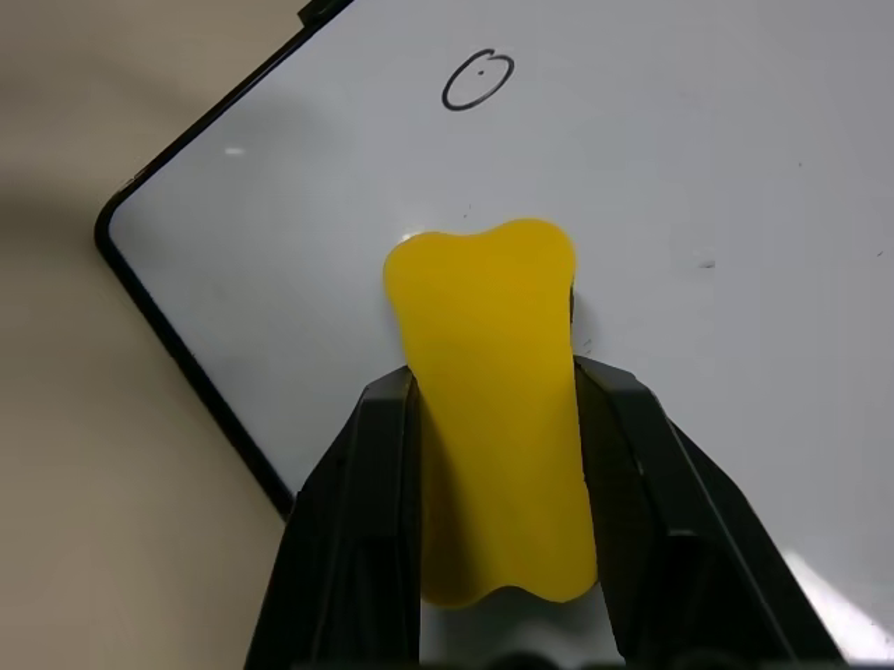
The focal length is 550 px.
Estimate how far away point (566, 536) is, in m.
0.085
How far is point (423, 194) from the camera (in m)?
0.141
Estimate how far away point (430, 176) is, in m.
0.142
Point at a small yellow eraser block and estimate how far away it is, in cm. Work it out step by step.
Location: (479, 300)
Endpoints: (477, 235), (502, 584)
Span in the image = sqrt((502 - 477)**2 + (584 - 235)**2) = 350 px
True span ~ 6.1 cm
Depth = focal length * true span / span in the image = 550 * 6.1 / 350 = 9.6 cm
